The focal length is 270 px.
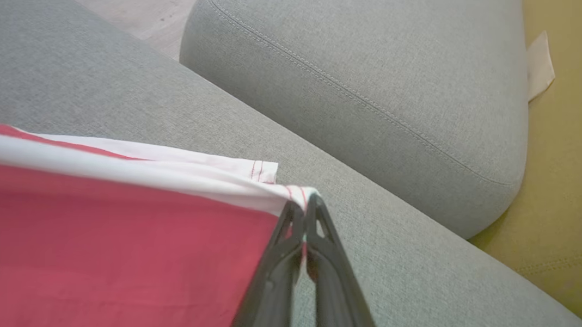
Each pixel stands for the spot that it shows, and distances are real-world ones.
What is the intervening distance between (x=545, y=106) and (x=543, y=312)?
1.399 ft

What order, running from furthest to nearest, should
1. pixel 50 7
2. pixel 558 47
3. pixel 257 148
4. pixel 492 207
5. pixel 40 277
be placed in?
pixel 558 47 > pixel 492 207 > pixel 50 7 > pixel 257 148 > pixel 40 277

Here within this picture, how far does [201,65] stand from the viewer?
1.352 feet

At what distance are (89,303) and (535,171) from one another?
57.4 cm

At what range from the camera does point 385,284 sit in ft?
0.605

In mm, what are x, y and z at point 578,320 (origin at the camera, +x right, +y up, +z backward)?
(296, -160, -238)

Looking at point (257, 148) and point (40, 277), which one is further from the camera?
point (257, 148)

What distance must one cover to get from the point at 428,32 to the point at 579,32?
1.225 feet

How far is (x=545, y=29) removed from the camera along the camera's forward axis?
652 millimetres

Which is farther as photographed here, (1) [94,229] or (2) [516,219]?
(2) [516,219]

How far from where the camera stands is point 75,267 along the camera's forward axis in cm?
16.5

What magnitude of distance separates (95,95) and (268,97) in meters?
0.216

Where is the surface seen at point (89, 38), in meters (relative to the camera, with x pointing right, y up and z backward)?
(-0.184, 0.114, -0.252)

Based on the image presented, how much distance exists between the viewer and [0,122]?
0.578 ft

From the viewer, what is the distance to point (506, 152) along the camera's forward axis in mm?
368

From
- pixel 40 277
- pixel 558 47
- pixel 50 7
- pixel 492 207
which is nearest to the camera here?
pixel 40 277

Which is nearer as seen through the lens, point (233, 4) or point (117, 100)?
point (117, 100)

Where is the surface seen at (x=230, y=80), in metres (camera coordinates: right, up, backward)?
(-0.087, 0.119, -0.397)

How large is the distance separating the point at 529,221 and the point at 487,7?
1.763ft

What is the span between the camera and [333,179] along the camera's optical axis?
0.778ft

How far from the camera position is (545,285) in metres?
0.319

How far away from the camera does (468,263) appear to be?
0.227m

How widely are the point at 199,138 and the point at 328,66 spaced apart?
0.718 ft
